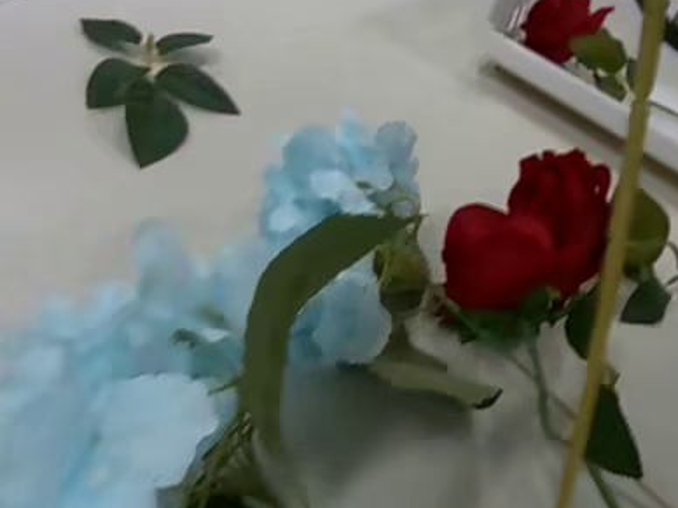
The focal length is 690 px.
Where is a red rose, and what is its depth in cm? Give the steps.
Location: (551, 27)
Endpoints: (535, 5), (582, 35)
Size in the image = √((582 − 535)² + (35 − 5)²) = 56 px
Real size ≈ 5.5 cm
Depth = focal length × real size ÷ size in the image = 690 × 5.5 ÷ 56 = 67.8 cm
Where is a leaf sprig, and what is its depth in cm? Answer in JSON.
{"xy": [152, 93], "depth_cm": 43.8}
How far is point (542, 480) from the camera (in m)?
0.345
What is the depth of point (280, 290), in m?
0.228
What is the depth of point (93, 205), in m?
0.366
